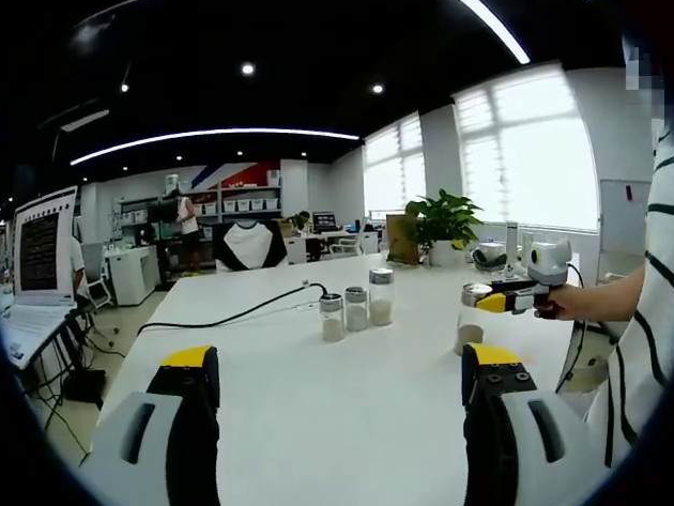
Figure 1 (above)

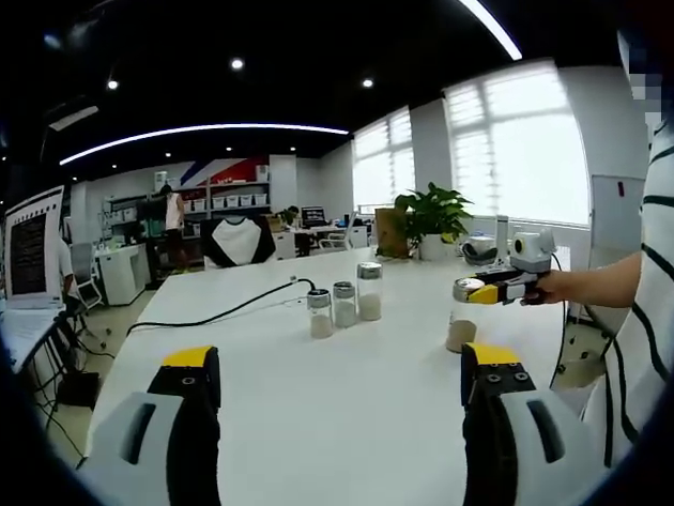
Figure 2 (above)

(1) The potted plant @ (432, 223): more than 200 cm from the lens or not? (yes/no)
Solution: no
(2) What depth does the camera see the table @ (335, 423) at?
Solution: Close to 21.1 cm.
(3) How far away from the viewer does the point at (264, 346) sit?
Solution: It's about 38.4 cm away.
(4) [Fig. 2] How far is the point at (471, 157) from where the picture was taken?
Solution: Looks like 212.0 cm.
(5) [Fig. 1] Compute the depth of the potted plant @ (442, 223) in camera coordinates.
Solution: 94.8 cm, roughly.
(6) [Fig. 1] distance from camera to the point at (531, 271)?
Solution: Roughly 28.0 cm.
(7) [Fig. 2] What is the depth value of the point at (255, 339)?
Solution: Looks like 40.5 cm.
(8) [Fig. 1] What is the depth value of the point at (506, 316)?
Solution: The camera is 42.4 cm from the point at (506, 316).
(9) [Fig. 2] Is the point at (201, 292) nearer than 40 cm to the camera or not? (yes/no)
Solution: no
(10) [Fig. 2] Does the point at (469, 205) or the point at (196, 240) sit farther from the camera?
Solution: The point at (196, 240) is farther.
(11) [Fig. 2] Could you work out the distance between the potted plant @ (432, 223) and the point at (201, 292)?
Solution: I get 99.3 cm.
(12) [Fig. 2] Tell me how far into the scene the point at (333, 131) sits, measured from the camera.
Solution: That's 369.5 cm.
